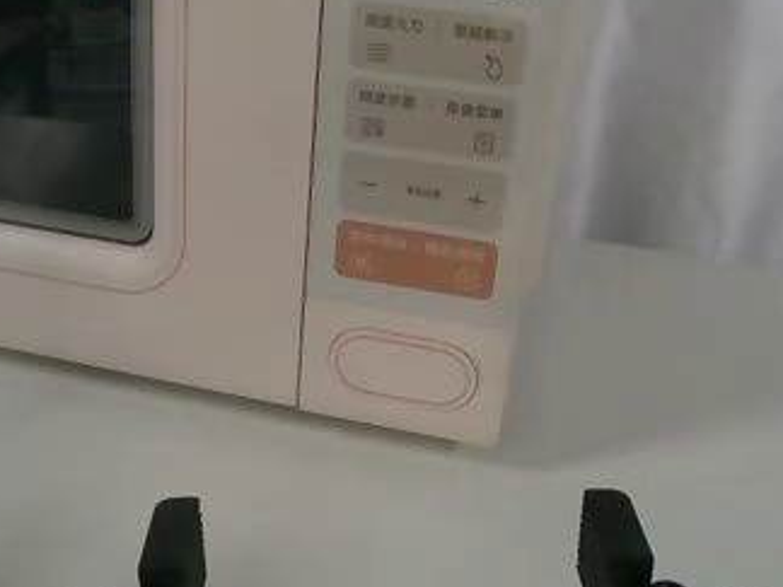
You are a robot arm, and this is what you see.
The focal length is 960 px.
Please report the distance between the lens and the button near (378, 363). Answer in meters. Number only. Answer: 0.367
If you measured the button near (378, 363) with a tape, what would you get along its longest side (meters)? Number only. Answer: 0.057
